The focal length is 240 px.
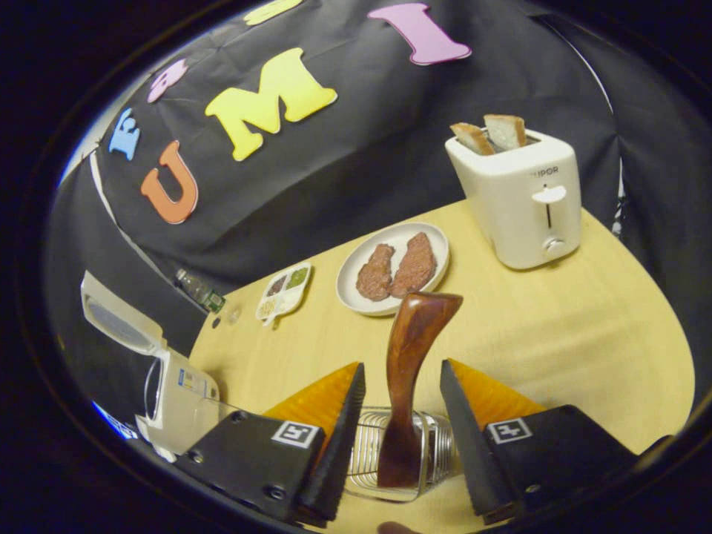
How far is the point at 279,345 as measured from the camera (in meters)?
0.414

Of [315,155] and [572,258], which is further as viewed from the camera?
[315,155]

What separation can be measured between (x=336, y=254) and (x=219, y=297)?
360mm

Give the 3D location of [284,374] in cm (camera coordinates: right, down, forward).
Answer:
(-12.6, 19.8, 35.0)

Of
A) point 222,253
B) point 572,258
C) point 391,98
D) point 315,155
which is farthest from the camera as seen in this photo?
point 222,253

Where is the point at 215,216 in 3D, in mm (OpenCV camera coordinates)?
(-487, -190, 698)

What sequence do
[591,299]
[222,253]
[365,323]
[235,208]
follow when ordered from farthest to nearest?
[222,253], [235,208], [365,323], [591,299]

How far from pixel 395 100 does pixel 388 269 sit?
454mm

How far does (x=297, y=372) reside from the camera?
0.337 metres

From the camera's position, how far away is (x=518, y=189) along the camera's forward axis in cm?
16.9

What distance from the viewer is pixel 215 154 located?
56.8cm

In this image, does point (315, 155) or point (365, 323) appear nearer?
point (365, 323)

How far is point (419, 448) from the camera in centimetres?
10.4

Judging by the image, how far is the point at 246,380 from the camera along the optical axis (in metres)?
0.393

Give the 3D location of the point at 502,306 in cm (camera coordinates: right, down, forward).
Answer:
(16.3, 5.1, 23.1)

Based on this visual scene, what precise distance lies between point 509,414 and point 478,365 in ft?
0.499

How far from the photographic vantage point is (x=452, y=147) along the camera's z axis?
277mm

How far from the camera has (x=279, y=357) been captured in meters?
0.388

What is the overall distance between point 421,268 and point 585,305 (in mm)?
232

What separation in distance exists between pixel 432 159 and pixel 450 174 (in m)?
0.066

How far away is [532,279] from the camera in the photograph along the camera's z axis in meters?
0.229

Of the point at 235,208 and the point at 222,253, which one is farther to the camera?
the point at 222,253

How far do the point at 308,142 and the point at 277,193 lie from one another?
0.185 metres
